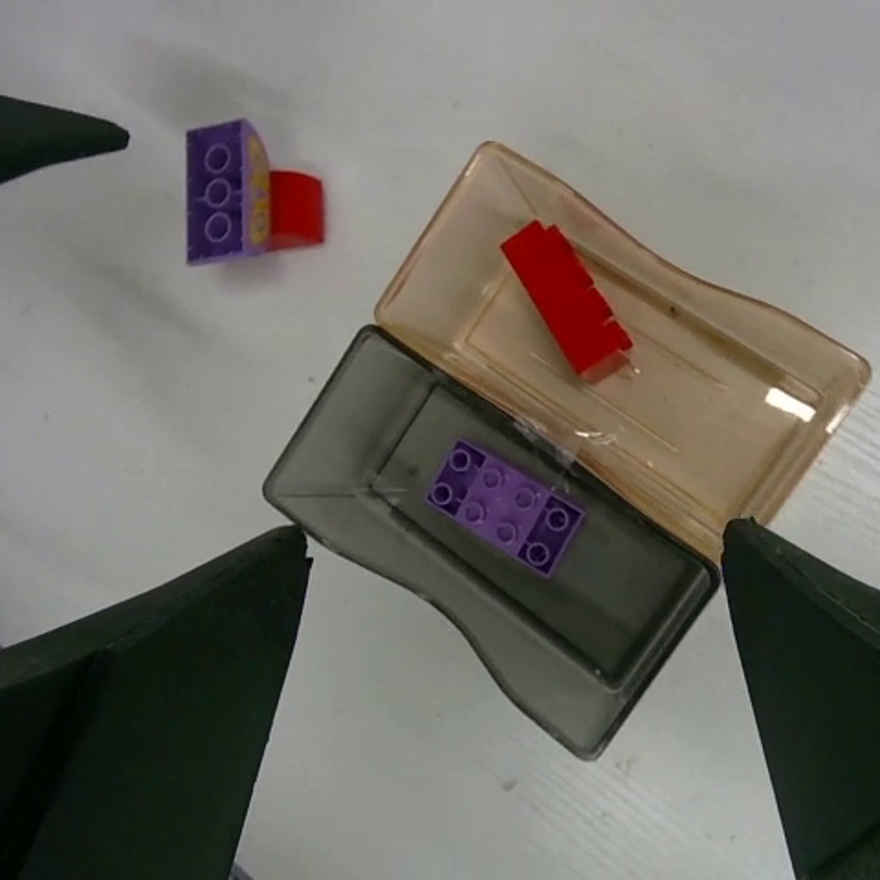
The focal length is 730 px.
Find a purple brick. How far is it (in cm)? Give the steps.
Position in the image: (488, 495)
Opposite edges: (442, 469), (566, 543)
Apparent size = sqrt((566 - 442)^2 + (543 - 469)^2) = 144 px
Actual size ≈ 6.1 cm
Depth = focal length * actual size / apparent size = 730 * 6.1 / 144 = 30.9 cm
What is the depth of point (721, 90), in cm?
30.5
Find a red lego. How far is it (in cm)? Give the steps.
Position in the image: (594, 343)
Opposite edges: (522, 228), (612, 371)
Apparent size = sqrt((612 - 522)^2 + (371 - 228)^2) = 169 px
Actual size ≈ 6.7 cm
Depth = focal length * actual size / apparent size = 730 * 6.7 / 169 = 28.9 cm
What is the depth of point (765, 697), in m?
0.122
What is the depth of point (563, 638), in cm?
30.8
